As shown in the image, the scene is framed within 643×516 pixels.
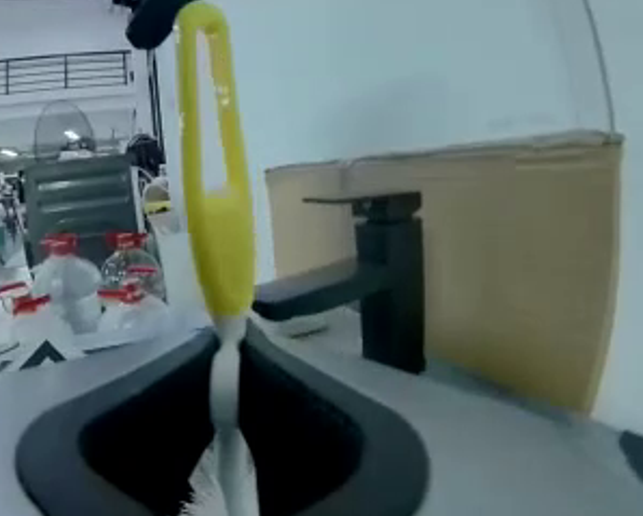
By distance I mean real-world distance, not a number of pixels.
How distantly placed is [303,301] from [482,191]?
0.19 m

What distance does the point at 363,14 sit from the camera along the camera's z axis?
0.37m

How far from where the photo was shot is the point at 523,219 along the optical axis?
263 millimetres

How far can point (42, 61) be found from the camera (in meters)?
4.06

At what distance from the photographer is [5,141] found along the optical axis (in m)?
4.14

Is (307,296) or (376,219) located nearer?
(307,296)

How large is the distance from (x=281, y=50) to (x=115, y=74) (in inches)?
266.82

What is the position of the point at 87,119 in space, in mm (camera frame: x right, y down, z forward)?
(-4585, -2596, 4902)

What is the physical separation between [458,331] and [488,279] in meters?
0.07

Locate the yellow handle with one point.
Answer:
(208,160)

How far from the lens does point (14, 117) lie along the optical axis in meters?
4.09

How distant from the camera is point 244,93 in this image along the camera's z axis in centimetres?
74.3

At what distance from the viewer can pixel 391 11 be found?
13.12 inches

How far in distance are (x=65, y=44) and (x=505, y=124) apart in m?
7.62

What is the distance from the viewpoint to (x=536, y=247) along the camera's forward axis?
0.26m

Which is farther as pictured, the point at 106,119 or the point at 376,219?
the point at 106,119

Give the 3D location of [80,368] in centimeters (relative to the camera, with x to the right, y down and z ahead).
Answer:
(-5.9, 3.2, 7.0)

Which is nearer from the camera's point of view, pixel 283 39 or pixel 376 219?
pixel 376 219
